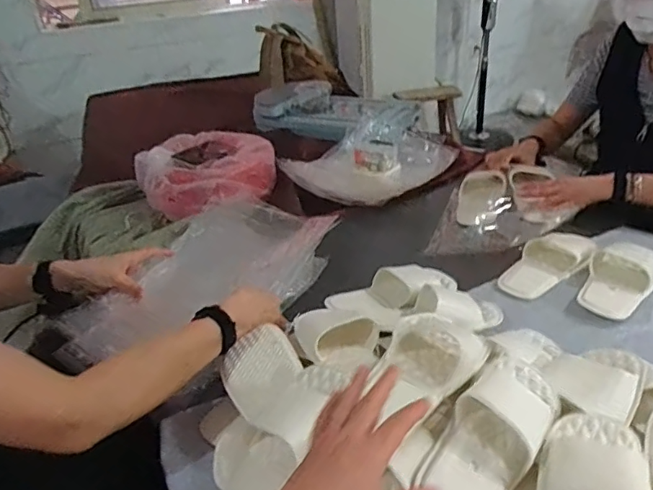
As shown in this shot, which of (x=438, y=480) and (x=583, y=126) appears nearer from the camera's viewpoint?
(x=438, y=480)

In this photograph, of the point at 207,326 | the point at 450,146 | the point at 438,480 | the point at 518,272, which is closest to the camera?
the point at 438,480

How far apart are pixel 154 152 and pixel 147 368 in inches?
26.80

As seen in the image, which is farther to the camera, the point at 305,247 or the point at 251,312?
the point at 305,247

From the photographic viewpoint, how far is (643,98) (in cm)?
120.1

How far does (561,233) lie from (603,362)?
380mm

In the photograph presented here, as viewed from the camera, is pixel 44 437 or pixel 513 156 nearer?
pixel 44 437

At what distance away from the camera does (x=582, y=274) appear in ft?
2.988

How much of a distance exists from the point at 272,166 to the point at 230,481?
76.6 centimetres

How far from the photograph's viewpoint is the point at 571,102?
55.69 inches

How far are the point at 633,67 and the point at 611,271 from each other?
0.591 m

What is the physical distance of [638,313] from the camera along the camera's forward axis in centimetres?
82.4

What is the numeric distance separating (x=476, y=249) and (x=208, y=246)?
50.7 centimetres

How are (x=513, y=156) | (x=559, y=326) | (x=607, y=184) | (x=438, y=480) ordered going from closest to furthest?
(x=438, y=480)
(x=559, y=326)
(x=607, y=184)
(x=513, y=156)

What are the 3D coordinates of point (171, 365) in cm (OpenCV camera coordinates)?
(-18.9, 14.7, 64.0)

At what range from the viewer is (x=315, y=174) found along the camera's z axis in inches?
52.89

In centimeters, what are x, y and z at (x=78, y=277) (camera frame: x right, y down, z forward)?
(-43.1, 5.6, 92.1)

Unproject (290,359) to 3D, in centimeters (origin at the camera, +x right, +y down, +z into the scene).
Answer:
(-4.7, 14.7, 67.3)

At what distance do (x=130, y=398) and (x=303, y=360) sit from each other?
215mm

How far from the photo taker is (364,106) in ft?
5.881

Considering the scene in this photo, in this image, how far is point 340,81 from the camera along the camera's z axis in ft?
6.667

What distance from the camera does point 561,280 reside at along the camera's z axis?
91.0cm

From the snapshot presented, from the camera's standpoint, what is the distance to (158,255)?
100.0cm
